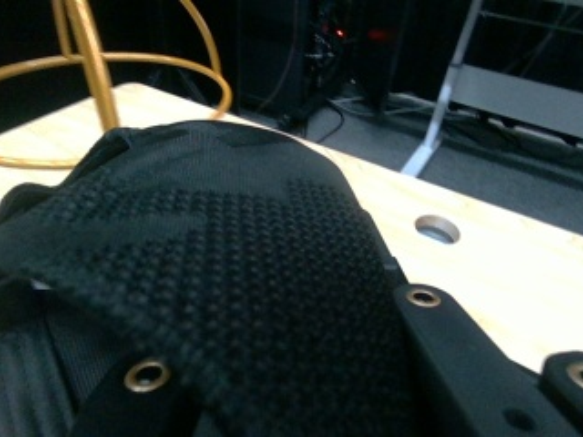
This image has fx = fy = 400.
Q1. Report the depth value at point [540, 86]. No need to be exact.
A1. approx. 56 inches

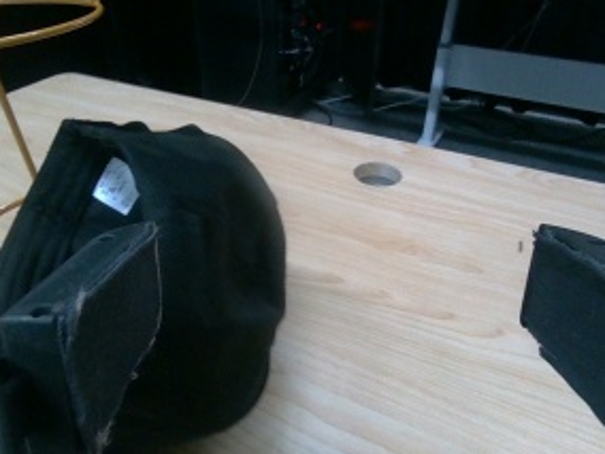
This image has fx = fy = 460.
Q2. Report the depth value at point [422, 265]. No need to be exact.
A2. approx. 14 inches

